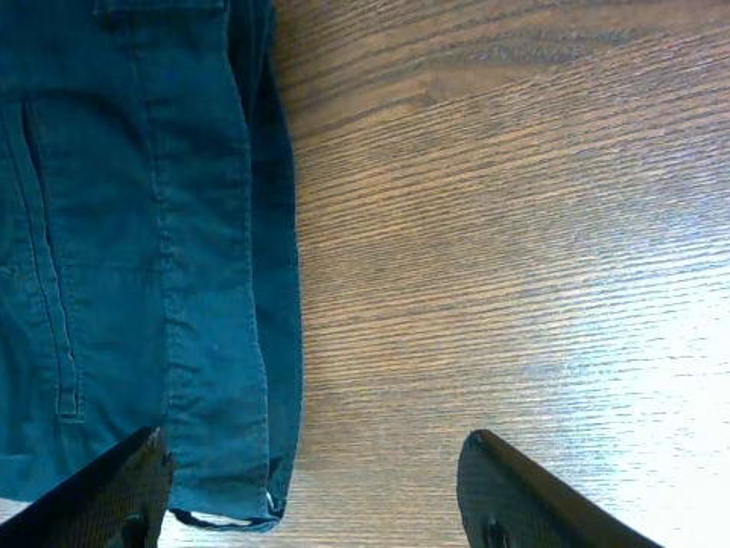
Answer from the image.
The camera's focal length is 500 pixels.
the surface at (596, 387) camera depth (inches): 7.4
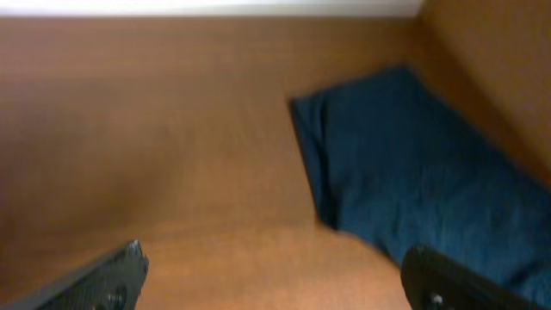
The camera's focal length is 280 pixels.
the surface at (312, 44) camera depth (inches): 20.6
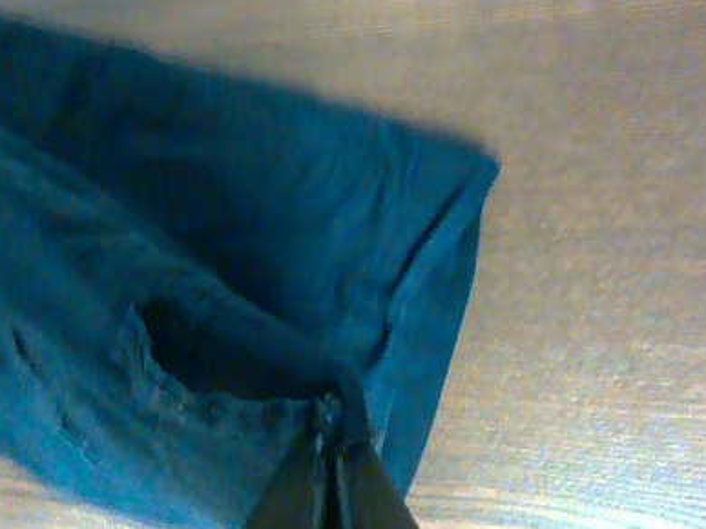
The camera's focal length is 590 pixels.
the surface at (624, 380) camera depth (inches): 11.6
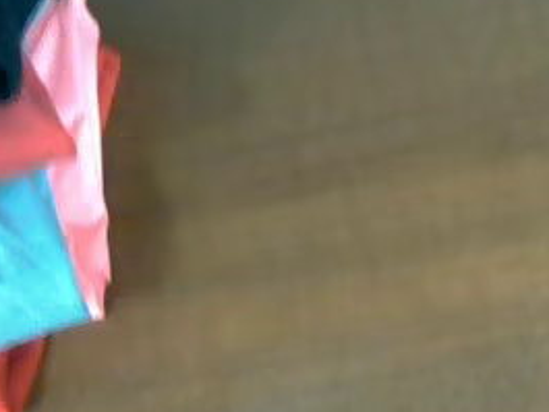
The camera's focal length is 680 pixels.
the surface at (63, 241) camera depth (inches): 13.0
